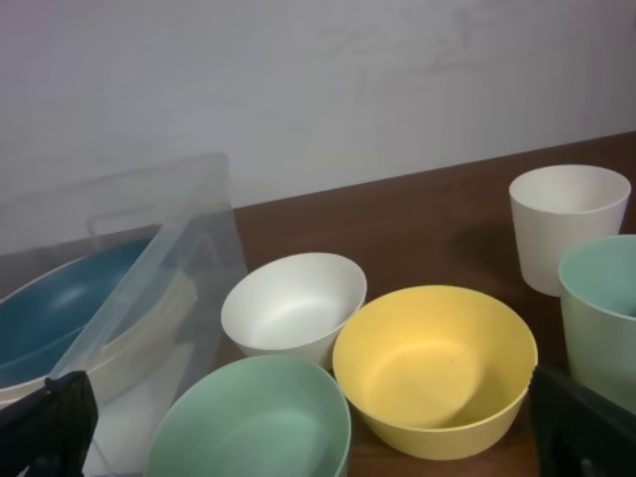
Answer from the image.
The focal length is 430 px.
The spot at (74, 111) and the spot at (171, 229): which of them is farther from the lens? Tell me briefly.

Probably the spot at (74, 111).

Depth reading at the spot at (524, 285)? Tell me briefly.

Approximately 36.9 centimetres.

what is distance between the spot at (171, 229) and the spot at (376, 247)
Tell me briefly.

~23.8 centimetres

